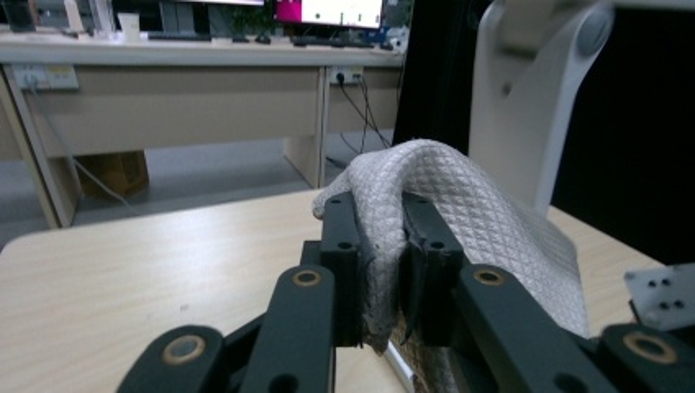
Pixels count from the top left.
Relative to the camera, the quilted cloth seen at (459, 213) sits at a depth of 10 cm.
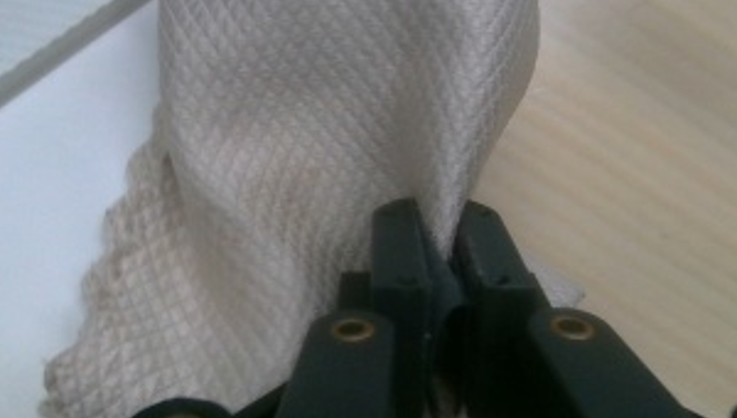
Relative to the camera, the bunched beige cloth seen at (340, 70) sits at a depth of 10 cm.
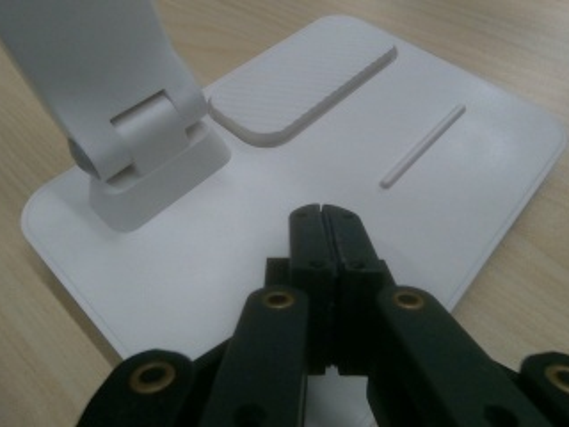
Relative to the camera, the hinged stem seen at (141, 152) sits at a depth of 11 cm.
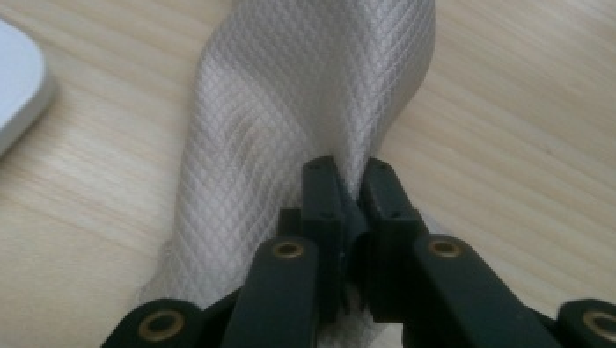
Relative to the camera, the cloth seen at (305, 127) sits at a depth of 10 cm.
